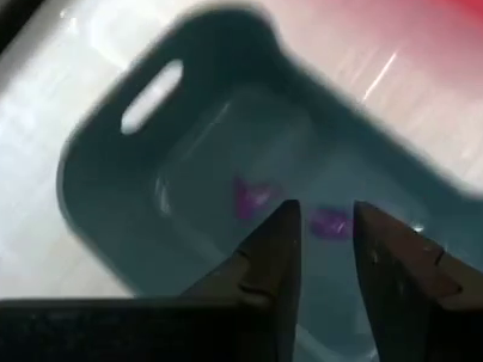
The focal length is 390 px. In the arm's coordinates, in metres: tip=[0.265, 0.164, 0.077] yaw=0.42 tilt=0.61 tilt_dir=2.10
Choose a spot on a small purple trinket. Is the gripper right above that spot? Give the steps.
Small purple trinket: pixel (330, 222)
Spot straight below the gripper: (327, 231)
Offset right in the image ~ 0.002 m
Offset up in the image ~ 0.004 m
Image right, in the arm's axes = (cos(yaw), sin(yaw)) = (cos(0.42), sin(0.42)) = (0.913, 0.408)
Image up, in the arm's axes = (-sin(yaw), cos(yaw)) = (-0.408, 0.913)
Move = offset right * image right + offset up * image up = 0.002 * (0.913, 0.408) + 0.004 * (-0.408, 0.913) = (0.000, 0.004) m
New position = tip + move = (0.265, 0.164) + (0.000, 0.004) = (0.265, 0.168) m
Distance to move = sqrt(0.000**2 + 0.004**2) = 0.004 m
Lined up (within 0.02 m)? 0.004 < 0.02, so yes
